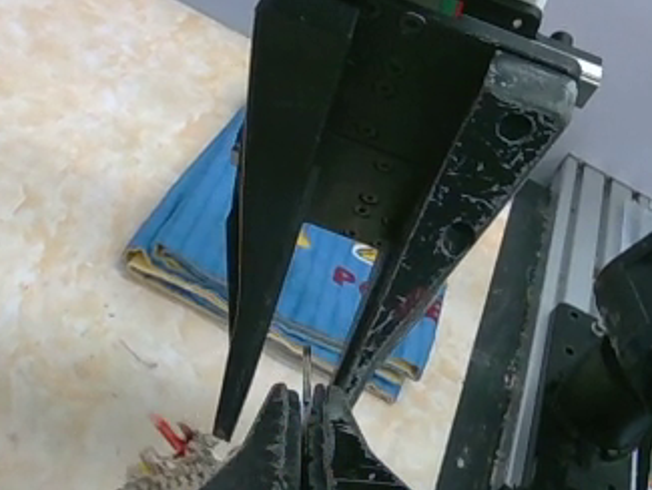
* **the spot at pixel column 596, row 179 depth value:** 0.753 meters
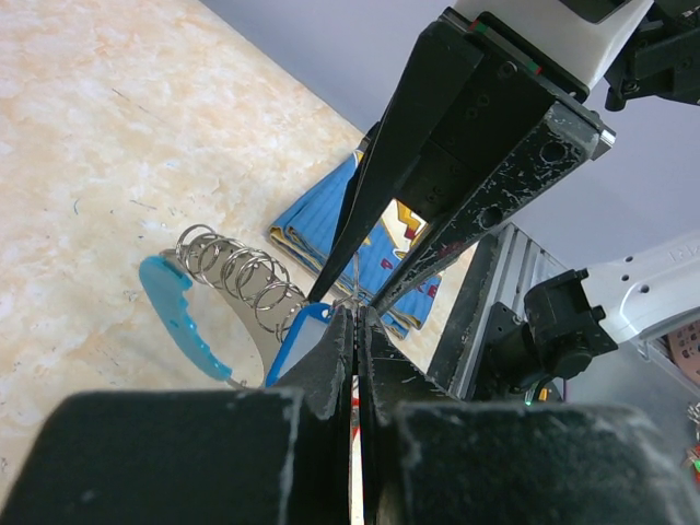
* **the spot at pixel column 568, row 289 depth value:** 0.418 meters
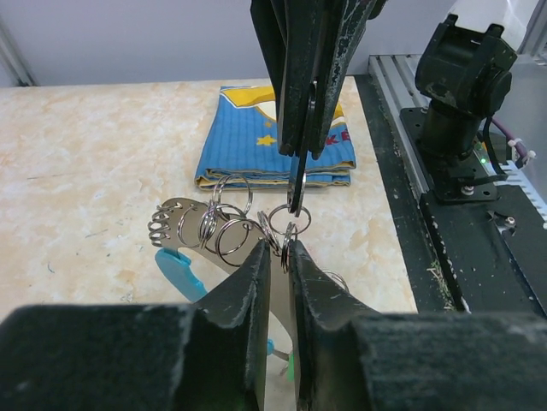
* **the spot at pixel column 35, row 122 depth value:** 0.550 meters
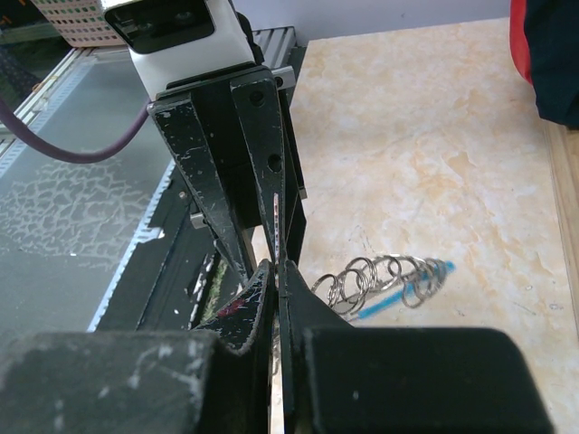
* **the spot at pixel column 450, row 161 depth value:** 0.434 meters
